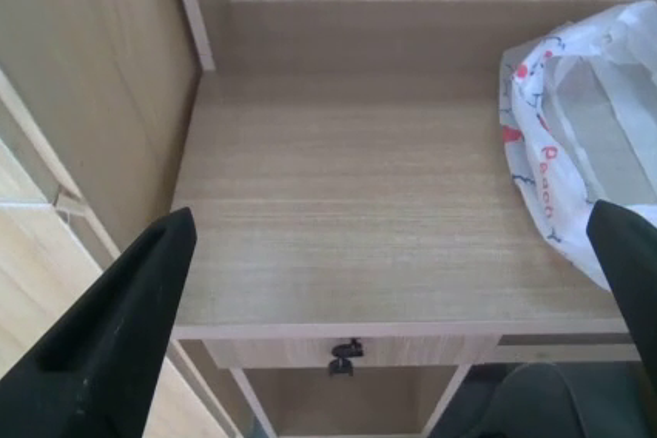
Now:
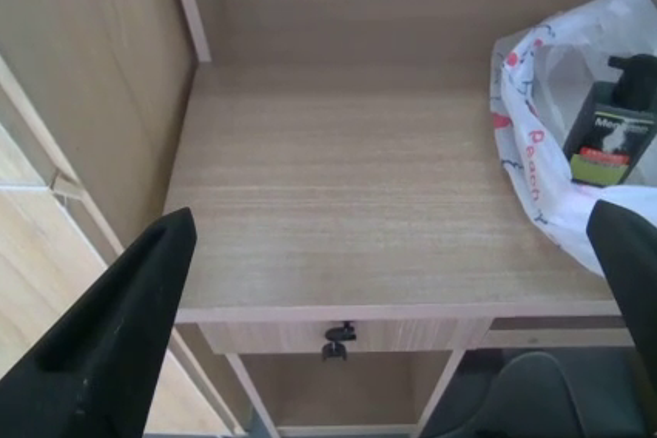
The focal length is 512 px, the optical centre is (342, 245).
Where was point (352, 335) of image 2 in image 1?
[359, 351]
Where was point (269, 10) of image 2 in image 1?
[274, 17]
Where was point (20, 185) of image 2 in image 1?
[22, 202]
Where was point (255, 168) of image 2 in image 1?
[260, 181]
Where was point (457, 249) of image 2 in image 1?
[466, 265]
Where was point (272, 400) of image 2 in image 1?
[274, 410]
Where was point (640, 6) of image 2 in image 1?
[651, 17]
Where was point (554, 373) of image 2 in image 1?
[558, 383]
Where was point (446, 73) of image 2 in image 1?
[454, 83]
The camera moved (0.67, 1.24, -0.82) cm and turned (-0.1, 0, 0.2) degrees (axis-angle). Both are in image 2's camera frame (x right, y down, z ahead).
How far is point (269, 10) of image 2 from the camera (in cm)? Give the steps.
Match in image 1: (274, 17)
Lens distortion: small
With the camera's turn undone = (274, 17) rotated by (0.1, 0, -0.2) degrees = (273, 16)
Disparity in y = 16 - 10 = 6 px, too small to triangulate
Depth ≈ 65.0 cm
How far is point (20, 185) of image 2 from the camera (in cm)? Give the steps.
Match in image 1: (22, 202)
Lens distortion: small
With the camera's turn undone = (22, 202) rotated by (0.1, 0, -0.2) degrees = (22, 202)
Disparity in y = 202 - 185 = 17 px
Pixels from centre = 202 - 245 = -43 px
Depth = (focal length * move down - pixels from centre * move ahead) / disparity = (512 * 1.24 - (-43) * (-0.82)) / 17 = (634.88 - 35.26) / 17 = 599.62 / 17 = 35.3 cm
